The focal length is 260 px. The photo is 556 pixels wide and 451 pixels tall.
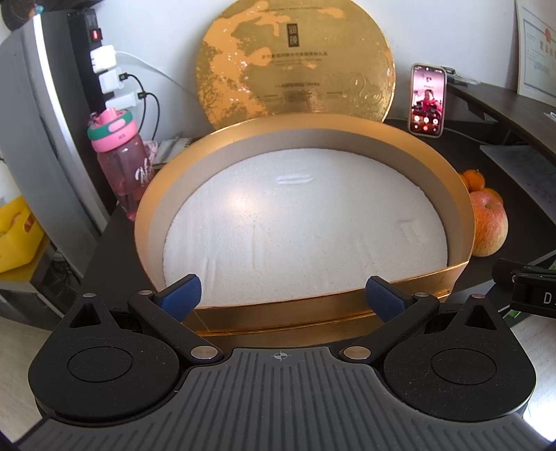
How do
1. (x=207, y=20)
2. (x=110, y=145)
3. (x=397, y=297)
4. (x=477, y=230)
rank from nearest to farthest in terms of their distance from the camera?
(x=397, y=297)
(x=477, y=230)
(x=110, y=145)
(x=207, y=20)

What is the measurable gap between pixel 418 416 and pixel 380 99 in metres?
0.48

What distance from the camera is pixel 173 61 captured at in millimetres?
445

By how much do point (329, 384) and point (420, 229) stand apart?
0.28 metres

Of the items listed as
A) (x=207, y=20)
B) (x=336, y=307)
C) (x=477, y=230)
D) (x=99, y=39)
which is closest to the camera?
(x=336, y=307)

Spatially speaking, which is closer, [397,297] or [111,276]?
[397,297]

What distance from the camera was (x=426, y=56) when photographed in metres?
0.47

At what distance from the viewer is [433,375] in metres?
0.04

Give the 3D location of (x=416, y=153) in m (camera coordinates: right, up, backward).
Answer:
(0.185, 0.089, -0.320)

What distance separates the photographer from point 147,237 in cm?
24.6

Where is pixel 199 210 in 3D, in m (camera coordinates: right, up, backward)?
(-0.115, 0.009, -0.342)

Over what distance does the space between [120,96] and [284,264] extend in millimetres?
435

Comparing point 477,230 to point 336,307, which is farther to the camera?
point 477,230

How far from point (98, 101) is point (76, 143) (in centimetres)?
9.5

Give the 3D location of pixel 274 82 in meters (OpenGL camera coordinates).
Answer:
(-0.016, 0.235, -0.409)

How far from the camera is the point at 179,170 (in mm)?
334

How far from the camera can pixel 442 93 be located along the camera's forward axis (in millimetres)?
434

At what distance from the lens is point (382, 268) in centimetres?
25.2

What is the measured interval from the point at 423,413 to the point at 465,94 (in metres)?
0.56

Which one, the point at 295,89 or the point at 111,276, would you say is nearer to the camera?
the point at 111,276

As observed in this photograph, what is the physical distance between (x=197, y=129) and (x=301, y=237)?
1.368 ft

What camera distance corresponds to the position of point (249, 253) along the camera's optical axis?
0.921 feet

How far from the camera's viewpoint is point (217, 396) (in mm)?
41
